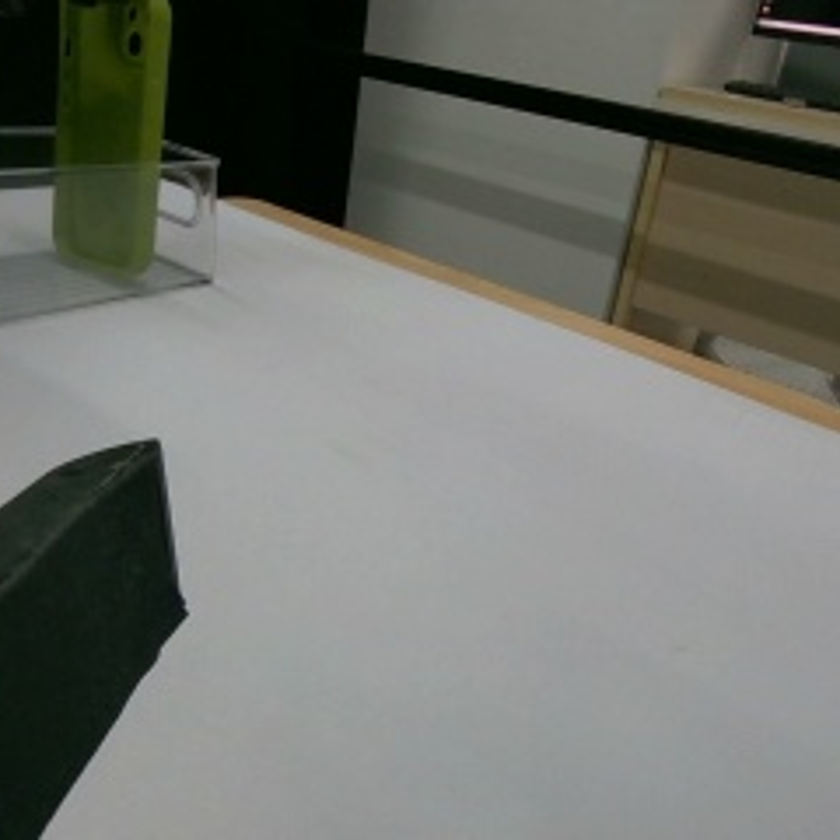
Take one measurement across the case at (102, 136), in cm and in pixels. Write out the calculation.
Physical size: about 6.2 cm
Endpoints: (58, 134), (163, 139)
Size in the image = sqrt((163 - 58)^2 + (139 - 134)^2) = 105 px
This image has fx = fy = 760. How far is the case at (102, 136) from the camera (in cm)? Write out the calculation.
Distance from the camera = focal length * physical size / size in the image = 760 * 6.2 / 105 = 44.9 cm
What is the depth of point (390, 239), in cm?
184.9
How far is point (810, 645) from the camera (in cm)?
24.8
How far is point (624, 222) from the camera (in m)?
1.493
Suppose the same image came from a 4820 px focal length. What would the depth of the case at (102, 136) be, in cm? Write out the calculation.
Distance from the camera = focal length * physical size / size in the image = 4820 * 6.2 / 105 = 284.6 cm
